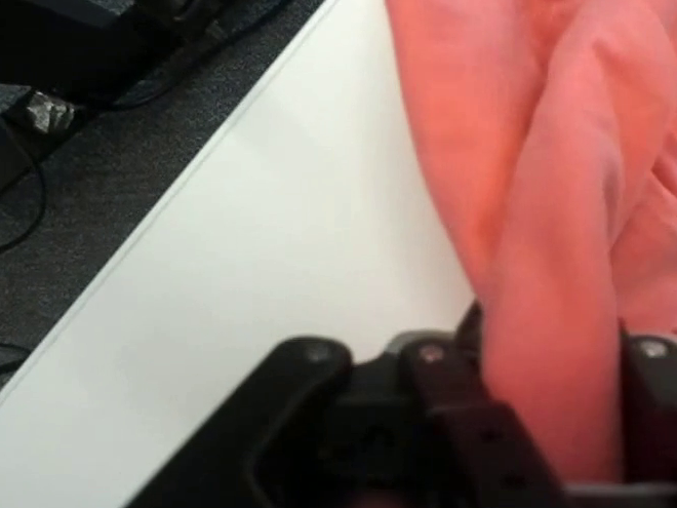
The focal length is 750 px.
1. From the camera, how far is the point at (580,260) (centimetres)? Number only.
12.7
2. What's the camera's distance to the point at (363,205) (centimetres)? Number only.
27.7
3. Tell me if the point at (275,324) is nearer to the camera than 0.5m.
Yep
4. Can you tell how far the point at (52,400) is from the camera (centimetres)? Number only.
28.9
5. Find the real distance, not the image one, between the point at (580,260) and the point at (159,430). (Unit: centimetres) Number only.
20.8
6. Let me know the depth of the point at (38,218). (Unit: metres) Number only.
1.011
